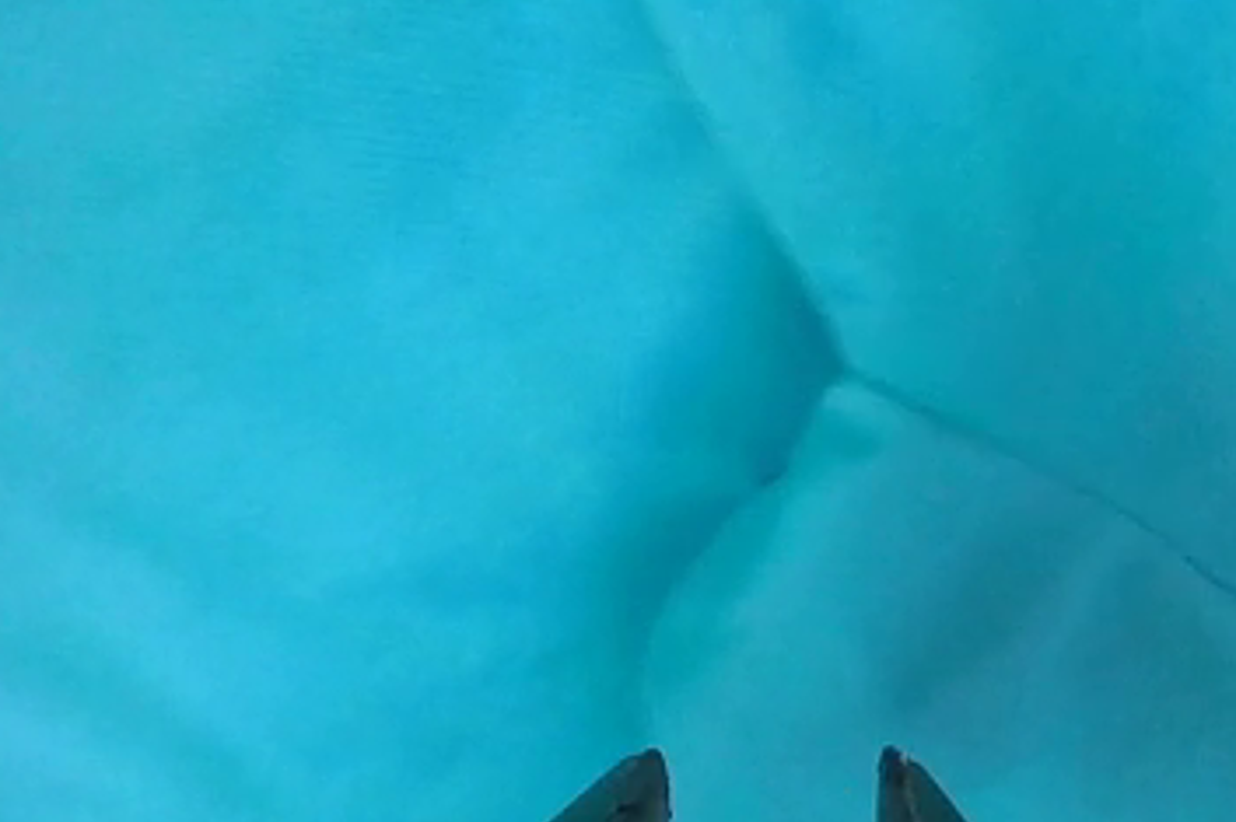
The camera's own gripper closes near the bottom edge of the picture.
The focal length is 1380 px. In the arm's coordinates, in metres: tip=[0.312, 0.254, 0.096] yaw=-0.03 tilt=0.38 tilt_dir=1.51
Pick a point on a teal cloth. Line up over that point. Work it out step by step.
Teal cloth: pixel (999, 666)
Spot straight below the gripper: (779, 542)
Offset right in the image ≈ 0.035 m
Offset up in the image ≈ -0.021 m
Image right, in the arm's axes = (cos(yaw), sin(yaw)) = (cos(-0.03), sin(-0.03)) = (1.000, -0.030)
Image up, in the arm's axes = (-sin(yaw), cos(yaw)) = (0.030, 1.000)
Move = offset right · image right + offset up · image up = 0.035 · (1.000, -0.030) + (-0.021) · (0.030, 1.000) = (0.034, -0.022) m
New position = tip + move = (0.312, 0.254) + (0.034, -0.022) = (0.346, 0.232) m
Length of the move = √(0.034² + (-0.022)²) = 0.040 m
Lined up before moving (within 0.02 m)? 0.040 ≥ 0.02, so no
